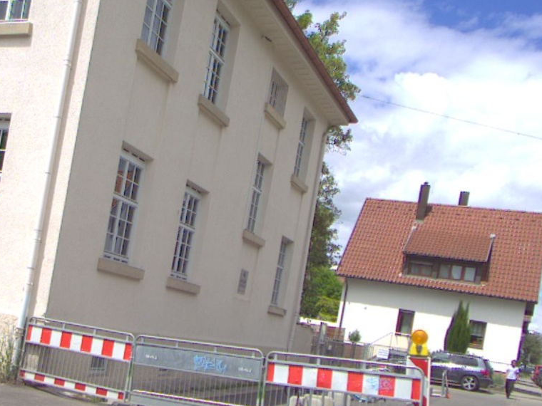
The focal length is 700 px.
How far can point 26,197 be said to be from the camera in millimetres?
11794

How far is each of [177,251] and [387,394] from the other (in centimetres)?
760

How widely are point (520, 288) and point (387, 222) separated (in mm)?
8643

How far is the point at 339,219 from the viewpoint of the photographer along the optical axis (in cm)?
3554

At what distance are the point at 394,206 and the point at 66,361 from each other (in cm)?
3591

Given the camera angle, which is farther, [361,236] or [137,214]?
[361,236]

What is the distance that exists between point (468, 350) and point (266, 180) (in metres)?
20.9

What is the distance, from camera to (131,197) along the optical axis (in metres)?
14.0

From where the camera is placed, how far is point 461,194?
149 ft

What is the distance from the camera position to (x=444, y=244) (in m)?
41.8

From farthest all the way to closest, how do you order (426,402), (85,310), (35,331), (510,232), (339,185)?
(510,232)
(339,185)
(85,310)
(35,331)
(426,402)

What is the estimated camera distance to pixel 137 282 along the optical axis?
46.0ft

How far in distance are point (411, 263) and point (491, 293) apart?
169 inches

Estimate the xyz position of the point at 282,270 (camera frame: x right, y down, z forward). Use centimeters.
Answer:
(31, 214, 2364)

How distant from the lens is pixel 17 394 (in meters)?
9.78

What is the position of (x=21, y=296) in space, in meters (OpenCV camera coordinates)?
(-4.24, 1.49, 11.46)

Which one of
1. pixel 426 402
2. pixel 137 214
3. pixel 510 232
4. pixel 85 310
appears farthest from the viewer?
pixel 510 232

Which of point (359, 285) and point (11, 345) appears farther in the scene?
point (359, 285)

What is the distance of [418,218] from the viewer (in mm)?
44563

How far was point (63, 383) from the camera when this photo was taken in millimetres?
10755

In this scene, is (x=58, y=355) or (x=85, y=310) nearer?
(x=58, y=355)

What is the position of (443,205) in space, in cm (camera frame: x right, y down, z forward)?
(1000, 33, 4521)

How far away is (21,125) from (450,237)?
1336 inches
